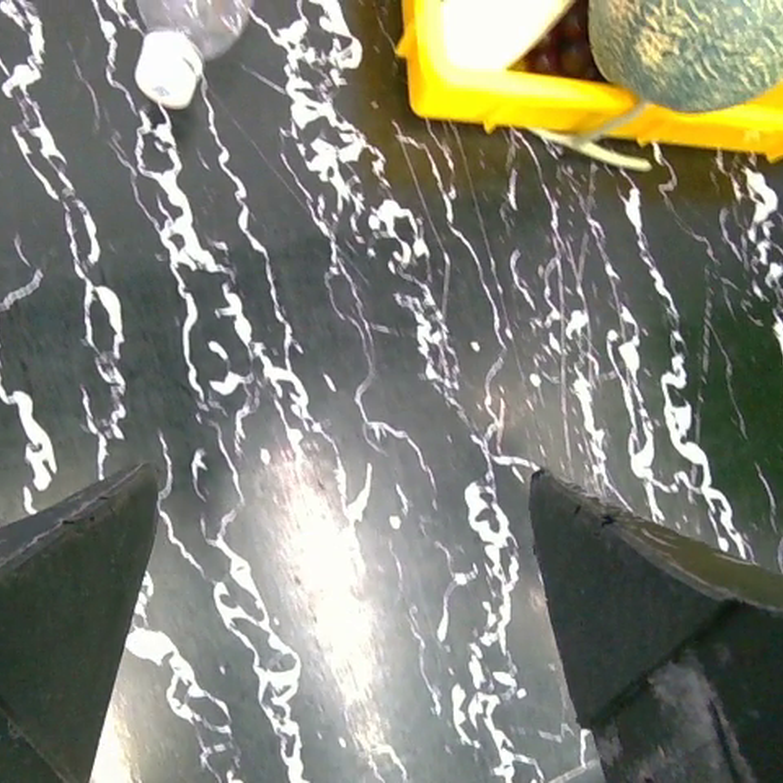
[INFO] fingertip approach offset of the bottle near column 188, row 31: 28.6 centimeters
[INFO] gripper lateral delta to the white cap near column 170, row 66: 9.4 centimeters left
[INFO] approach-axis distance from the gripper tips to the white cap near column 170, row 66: 26.7 centimeters
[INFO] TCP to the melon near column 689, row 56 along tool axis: 25.6 centimeters
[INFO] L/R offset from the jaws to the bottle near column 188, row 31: 8.6 centimeters left
